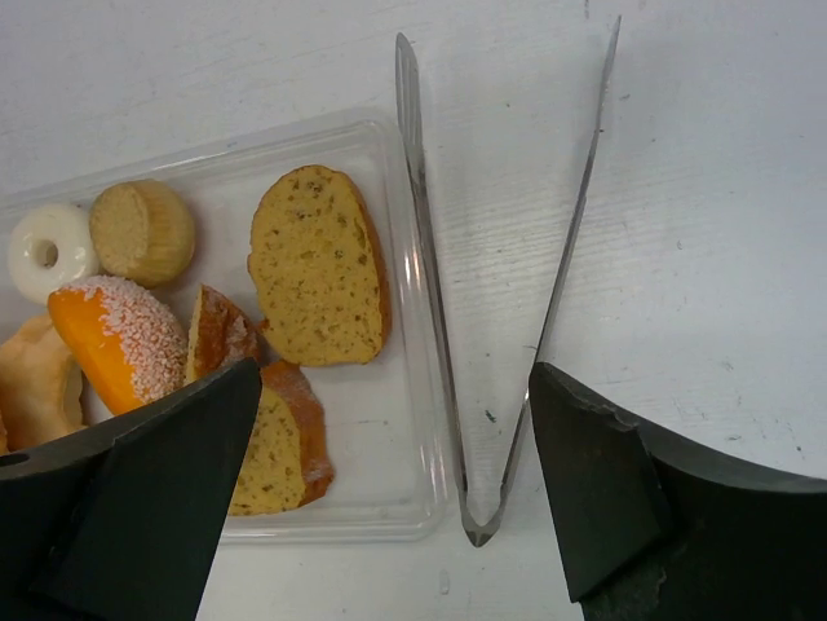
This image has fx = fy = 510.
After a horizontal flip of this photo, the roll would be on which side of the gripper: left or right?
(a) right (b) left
(a)
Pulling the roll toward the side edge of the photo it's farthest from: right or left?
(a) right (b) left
(a)
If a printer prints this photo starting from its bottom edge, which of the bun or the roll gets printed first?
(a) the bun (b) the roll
(b)
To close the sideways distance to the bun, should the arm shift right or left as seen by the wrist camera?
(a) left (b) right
(a)
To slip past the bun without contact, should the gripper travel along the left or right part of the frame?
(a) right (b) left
(a)
